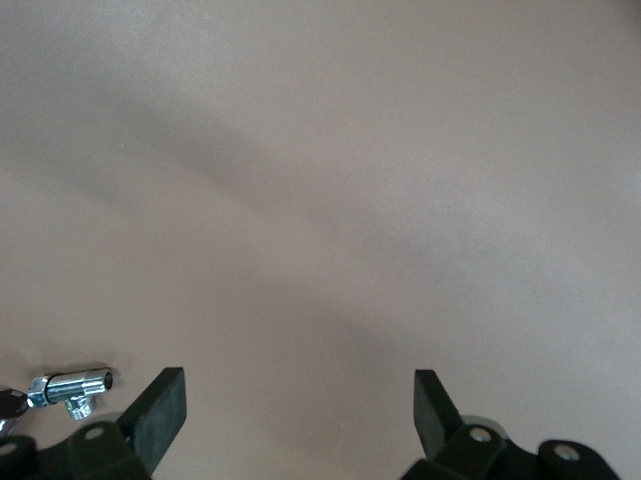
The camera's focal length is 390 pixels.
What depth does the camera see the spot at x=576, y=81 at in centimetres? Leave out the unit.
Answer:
28.5
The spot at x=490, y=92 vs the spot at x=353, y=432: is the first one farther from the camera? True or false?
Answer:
false
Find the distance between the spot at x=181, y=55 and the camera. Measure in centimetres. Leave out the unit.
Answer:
26.1
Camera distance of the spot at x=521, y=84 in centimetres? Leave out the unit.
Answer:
28.3
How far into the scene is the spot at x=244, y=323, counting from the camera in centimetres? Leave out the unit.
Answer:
32.5
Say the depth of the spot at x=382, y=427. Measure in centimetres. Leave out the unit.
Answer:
37.0
